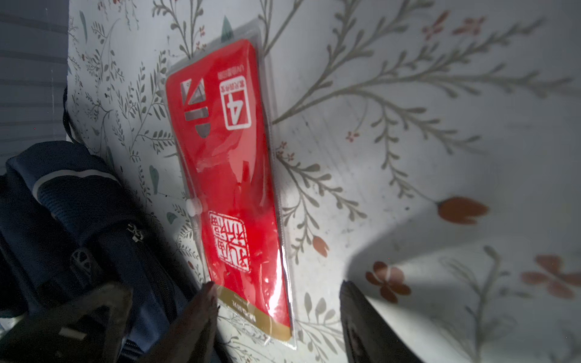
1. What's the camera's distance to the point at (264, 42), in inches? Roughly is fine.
4
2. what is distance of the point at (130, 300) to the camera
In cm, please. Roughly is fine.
13
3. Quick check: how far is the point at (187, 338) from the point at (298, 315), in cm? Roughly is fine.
8
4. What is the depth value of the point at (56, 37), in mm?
285
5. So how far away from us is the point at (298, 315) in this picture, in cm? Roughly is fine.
13
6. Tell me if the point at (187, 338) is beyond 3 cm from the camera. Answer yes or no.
yes
